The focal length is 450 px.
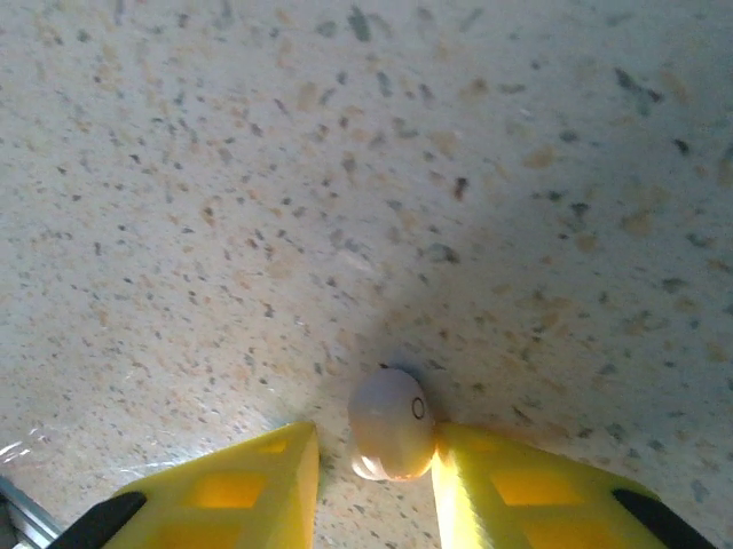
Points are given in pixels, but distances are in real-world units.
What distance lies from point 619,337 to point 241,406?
93mm

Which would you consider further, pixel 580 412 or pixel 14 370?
pixel 14 370

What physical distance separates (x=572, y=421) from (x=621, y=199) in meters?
0.039

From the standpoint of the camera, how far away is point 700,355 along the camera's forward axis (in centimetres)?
6.4

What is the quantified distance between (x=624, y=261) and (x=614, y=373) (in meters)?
0.019

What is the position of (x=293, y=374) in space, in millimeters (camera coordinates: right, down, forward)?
(-18, 23, 106)

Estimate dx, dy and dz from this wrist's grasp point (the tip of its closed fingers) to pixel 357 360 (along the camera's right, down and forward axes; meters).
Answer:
(-0.004, -0.017, 0.002)

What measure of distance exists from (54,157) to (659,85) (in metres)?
0.134

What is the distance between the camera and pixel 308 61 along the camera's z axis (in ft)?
0.245

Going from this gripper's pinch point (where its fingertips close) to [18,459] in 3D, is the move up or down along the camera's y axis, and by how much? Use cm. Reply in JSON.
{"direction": "down", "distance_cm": 5.7}

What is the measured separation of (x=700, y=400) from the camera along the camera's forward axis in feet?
0.219

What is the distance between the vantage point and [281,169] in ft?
0.281

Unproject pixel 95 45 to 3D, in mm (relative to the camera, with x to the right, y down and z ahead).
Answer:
(-59, -50, 95)

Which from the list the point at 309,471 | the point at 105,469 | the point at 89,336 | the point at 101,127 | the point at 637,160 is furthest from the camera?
the point at 105,469

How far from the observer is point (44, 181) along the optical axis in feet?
0.404

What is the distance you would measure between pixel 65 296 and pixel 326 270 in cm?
10.3

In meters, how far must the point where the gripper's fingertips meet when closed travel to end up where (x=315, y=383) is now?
0.020

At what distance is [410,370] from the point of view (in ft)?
0.294

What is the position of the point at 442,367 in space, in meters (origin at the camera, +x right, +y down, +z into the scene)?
(0.014, 0.017, 0.086)

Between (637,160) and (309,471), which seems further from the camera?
(309,471)

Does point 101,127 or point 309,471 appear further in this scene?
point 101,127

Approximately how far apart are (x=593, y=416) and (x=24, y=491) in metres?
0.295

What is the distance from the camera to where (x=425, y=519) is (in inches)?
4.11

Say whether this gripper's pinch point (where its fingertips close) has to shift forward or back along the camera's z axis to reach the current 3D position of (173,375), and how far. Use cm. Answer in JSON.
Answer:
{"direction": "forward", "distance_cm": 3.7}

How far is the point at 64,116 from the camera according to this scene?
109mm

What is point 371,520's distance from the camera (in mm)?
114

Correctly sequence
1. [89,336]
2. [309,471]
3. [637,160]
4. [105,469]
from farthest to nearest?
[105,469], [89,336], [309,471], [637,160]
